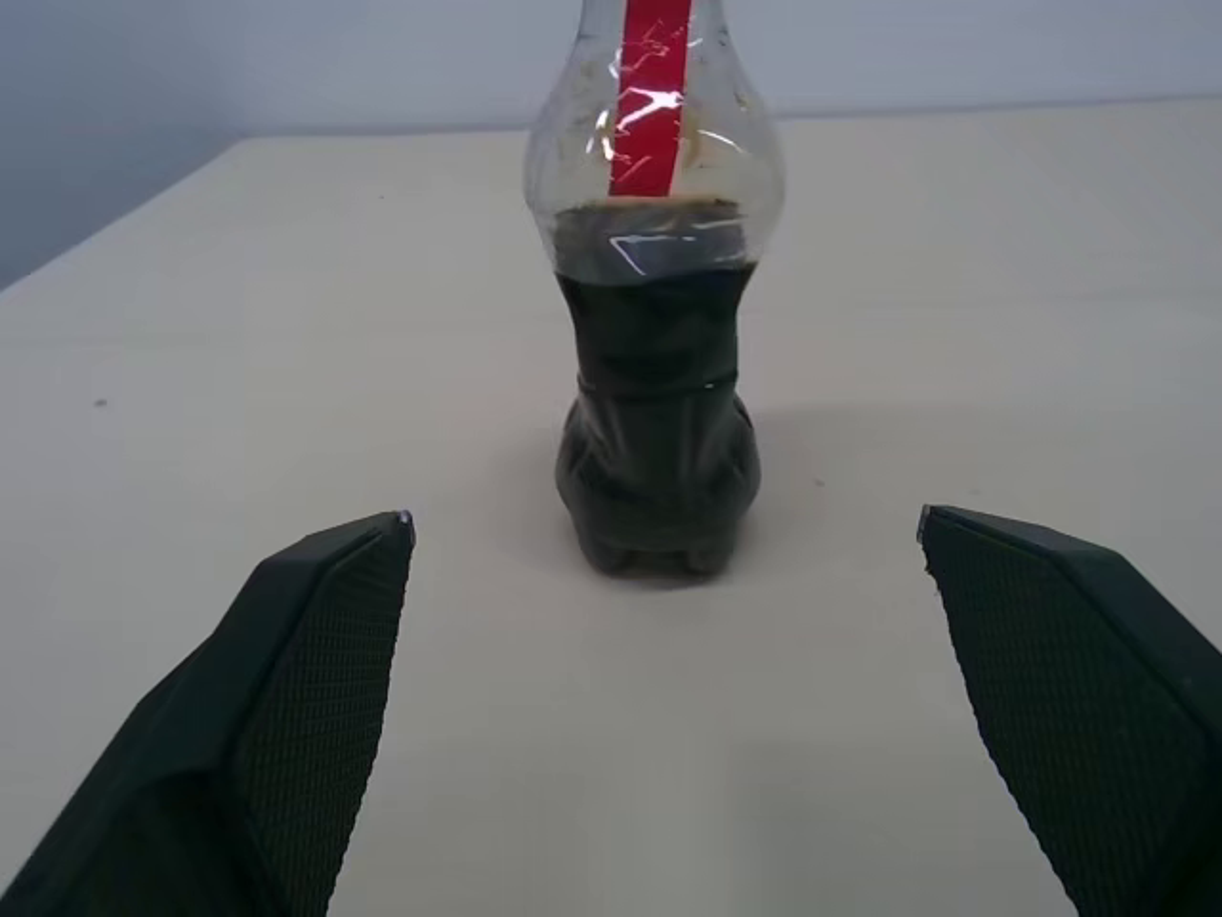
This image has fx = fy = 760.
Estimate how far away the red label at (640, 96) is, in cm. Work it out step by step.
Physical size ≈ 1.3 cm
Edge pixels: (618, 95), (683, 100)
Apparent size = √((683 - 618)² + (100 - 95)²) = 65 px
Depth = focal length × physical size / apparent size = 760 × 1.3 / 65 = 15.2 cm
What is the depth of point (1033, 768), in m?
0.076
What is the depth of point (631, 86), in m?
0.147
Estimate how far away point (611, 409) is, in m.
0.173
